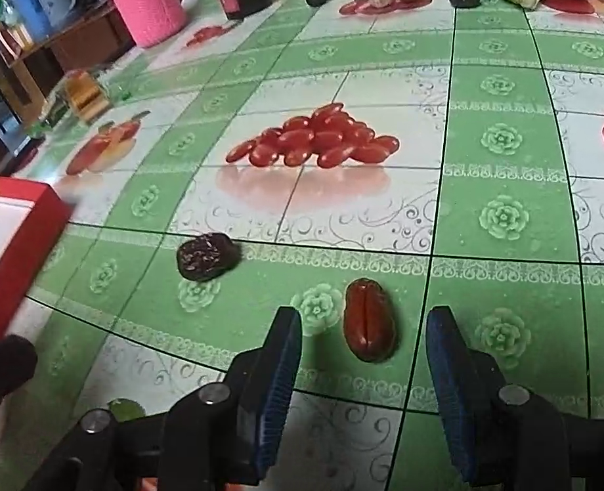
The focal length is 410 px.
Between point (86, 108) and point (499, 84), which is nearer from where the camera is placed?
point (499, 84)

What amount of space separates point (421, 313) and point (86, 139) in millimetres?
337

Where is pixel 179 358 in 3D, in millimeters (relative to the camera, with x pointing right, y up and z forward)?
(-50, -46, 155)

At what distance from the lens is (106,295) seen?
0.192 meters

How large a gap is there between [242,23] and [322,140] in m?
0.270

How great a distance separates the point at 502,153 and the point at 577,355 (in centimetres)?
9.9

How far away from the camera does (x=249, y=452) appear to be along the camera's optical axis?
0.069 metres

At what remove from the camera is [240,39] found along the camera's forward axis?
353 millimetres

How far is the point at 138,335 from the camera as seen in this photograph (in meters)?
0.168

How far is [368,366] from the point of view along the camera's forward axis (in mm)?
129

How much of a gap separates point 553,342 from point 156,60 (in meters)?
0.456

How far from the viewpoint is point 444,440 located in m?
0.105

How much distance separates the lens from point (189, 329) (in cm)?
16.2

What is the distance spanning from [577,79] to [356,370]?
0.204 meters

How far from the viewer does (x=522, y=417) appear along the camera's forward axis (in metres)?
0.066

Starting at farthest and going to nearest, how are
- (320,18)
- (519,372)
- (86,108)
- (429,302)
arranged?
(86,108), (320,18), (429,302), (519,372)

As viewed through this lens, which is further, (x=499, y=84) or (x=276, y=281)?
(x=499, y=84)

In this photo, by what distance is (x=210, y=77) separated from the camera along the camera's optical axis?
0.315m

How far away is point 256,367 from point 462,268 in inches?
3.39

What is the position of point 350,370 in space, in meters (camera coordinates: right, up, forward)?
(0.015, -0.042, 0.130)

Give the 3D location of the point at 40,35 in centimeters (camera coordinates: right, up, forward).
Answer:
(-119.8, 87.2, 132.4)

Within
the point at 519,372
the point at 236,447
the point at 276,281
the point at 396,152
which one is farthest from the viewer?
the point at 396,152
